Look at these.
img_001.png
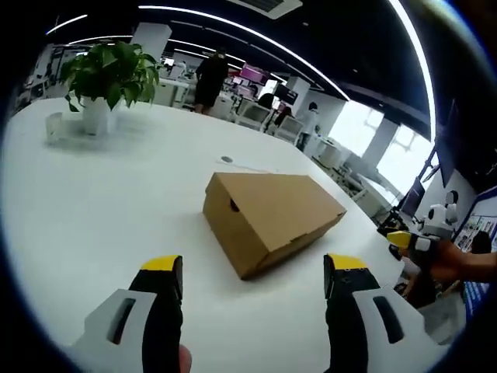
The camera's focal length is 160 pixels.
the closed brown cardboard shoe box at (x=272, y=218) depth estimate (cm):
22.6
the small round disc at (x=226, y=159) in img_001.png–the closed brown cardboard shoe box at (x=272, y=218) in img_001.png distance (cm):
35.3
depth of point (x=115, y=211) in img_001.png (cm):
20.2
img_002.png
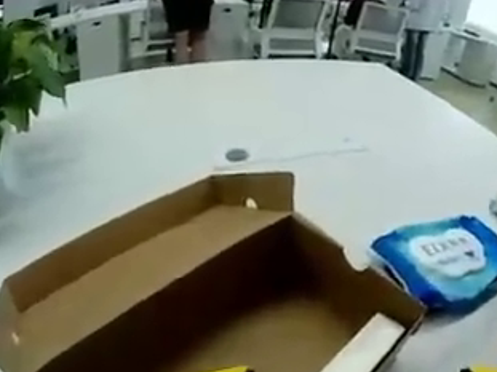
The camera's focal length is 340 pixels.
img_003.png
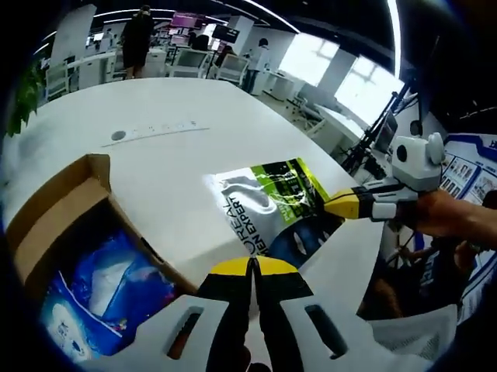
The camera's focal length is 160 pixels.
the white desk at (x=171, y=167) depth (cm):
28.6
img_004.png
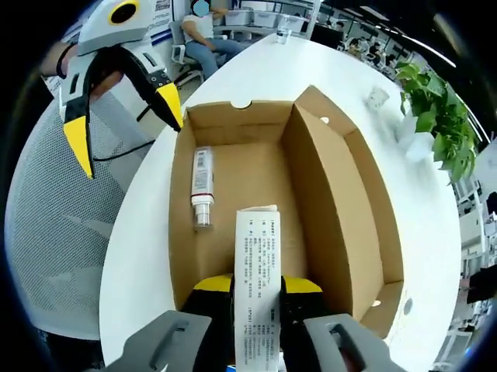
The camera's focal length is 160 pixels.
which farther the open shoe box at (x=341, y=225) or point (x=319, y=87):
point (x=319, y=87)
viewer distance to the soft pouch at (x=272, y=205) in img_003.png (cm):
16.2
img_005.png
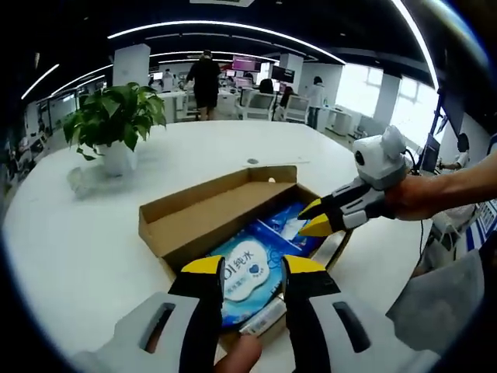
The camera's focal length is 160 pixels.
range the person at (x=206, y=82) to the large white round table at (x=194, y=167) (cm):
244.0
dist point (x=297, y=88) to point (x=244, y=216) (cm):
706.6
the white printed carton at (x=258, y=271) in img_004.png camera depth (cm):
8.8
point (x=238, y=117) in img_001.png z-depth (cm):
245.9
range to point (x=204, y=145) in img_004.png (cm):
25.3
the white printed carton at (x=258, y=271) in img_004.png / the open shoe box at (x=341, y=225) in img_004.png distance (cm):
9.7
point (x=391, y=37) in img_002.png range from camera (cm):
285.6
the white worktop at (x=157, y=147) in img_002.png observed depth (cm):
59.4
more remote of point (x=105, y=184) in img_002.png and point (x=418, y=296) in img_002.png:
point (x=105, y=184) in img_002.png
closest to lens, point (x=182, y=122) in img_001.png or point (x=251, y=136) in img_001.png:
point (x=182, y=122) in img_001.png
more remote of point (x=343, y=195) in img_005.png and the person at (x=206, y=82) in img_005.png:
person at (x=206, y=82) in img_005.png
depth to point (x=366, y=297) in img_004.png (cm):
13.2
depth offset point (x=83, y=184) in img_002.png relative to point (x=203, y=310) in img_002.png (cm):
22.0
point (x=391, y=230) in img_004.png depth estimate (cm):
19.7
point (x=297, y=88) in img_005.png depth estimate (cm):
579.2
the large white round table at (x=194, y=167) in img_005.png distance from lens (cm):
50.3
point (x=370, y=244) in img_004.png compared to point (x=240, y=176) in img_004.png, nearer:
point (x=370, y=244) in img_004.png
